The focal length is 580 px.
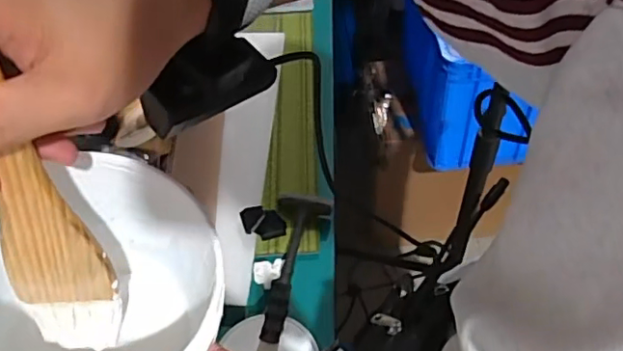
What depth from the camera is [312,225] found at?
2.559 ft

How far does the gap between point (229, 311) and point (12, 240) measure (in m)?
0.470

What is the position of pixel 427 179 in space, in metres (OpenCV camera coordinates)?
(0.262, 0.010, 1.304)

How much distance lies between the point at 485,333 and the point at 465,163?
85.0 centimetres

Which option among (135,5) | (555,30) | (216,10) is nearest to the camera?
(135,5)

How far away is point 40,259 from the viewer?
0.888 ft

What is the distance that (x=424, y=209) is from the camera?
133.2 cm

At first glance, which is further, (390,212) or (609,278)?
(390,212)

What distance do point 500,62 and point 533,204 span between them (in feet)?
0.338

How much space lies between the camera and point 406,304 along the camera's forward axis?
487mm

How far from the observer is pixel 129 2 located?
22.4cm

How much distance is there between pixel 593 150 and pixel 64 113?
0.213 m

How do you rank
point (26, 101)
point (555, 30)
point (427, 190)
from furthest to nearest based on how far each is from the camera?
point (427, 190), point (555, 30), point (26, 101)

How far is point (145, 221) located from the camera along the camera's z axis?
1.050 ft

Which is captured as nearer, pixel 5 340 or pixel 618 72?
pixel 618 72

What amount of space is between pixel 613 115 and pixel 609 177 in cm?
2.8

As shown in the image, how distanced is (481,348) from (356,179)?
113.8 centimetres

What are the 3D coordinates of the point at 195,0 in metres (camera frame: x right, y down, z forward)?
(-0.050, -0.075, 0.249)

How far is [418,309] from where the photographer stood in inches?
18.79

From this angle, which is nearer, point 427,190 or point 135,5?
point 135,5

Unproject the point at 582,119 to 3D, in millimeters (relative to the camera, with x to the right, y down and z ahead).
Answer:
(117, -24, 250)

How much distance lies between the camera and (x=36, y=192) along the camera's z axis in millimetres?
240

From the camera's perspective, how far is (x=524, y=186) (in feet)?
1.018
